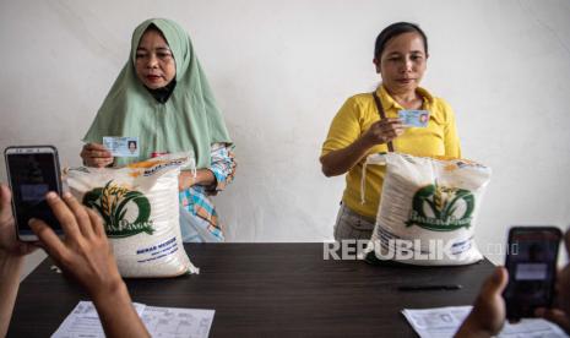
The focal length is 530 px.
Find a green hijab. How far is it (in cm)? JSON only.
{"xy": [168, 116], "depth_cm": 152.3}
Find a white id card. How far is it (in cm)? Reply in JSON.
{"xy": [121, 146], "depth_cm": 134.5}
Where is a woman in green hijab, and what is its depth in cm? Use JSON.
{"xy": [167, 121], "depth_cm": 151.9}
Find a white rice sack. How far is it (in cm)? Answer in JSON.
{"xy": [139, 213], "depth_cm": 112.3}
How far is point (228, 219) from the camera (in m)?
1.915
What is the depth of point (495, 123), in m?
1.883
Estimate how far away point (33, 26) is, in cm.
172.5
